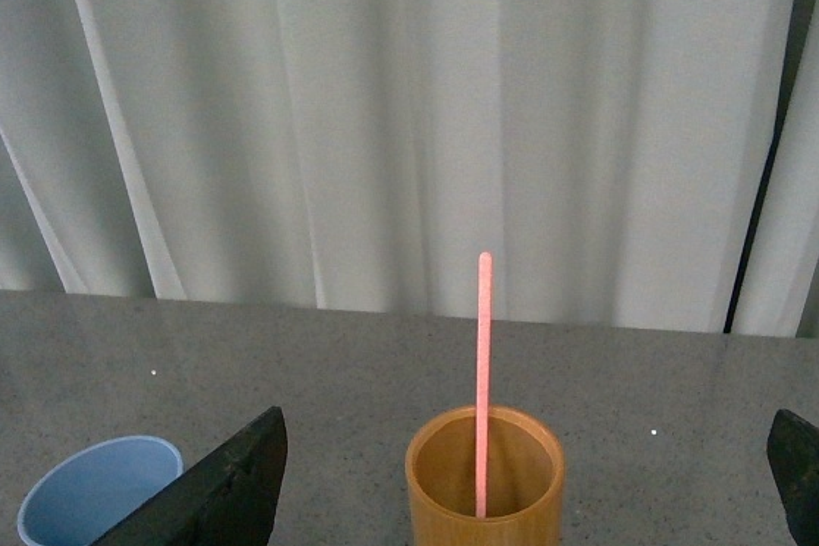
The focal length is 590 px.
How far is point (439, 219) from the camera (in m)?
0.605
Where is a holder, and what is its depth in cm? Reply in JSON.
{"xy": [483, 539], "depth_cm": 26.3}
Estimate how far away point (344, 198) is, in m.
0.594
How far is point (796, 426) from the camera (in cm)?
9.3
